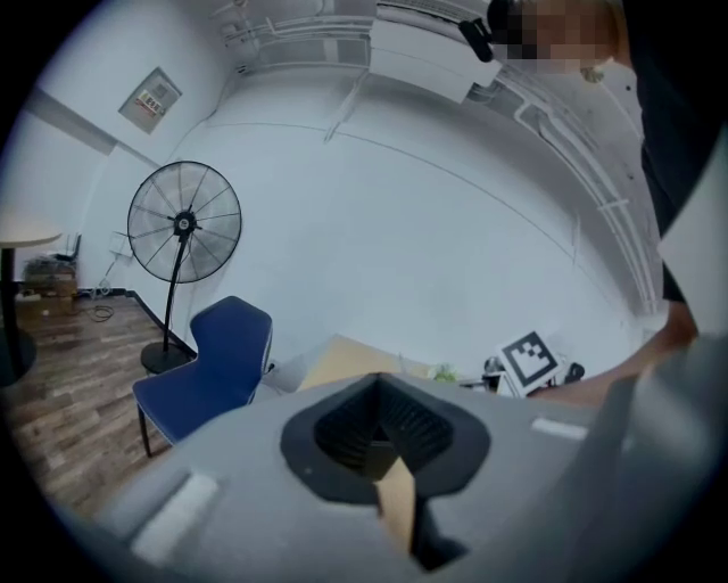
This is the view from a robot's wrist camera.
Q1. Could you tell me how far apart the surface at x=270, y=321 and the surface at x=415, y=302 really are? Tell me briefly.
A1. approx 845 mm

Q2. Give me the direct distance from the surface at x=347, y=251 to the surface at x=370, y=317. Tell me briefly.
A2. Somewhere around 449 mm.

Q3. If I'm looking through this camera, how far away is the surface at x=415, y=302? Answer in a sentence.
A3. I'd say 1095 mm.

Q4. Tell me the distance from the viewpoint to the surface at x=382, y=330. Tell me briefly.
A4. About 1079 mm from the camera.

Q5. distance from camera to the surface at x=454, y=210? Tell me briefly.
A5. Depth: 1136 mm.

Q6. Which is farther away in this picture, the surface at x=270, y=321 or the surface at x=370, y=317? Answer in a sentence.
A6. The farther one is the surface at x=370, y=317.

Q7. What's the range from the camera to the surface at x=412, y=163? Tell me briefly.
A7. Looks like 1132 mm.

